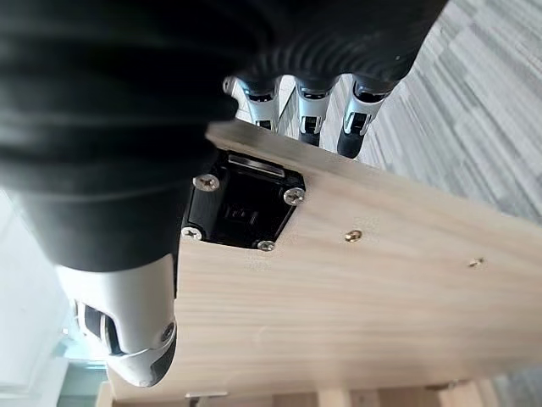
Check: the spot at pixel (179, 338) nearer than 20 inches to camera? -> Yes.
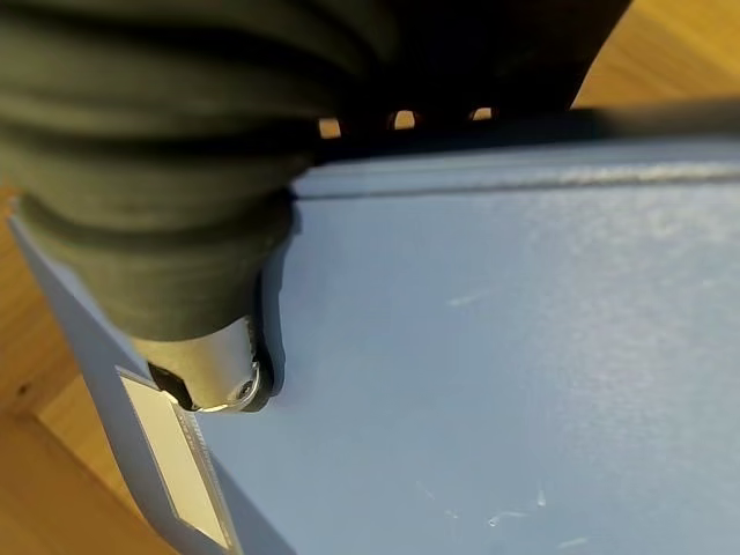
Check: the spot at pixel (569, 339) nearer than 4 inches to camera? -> Yes.
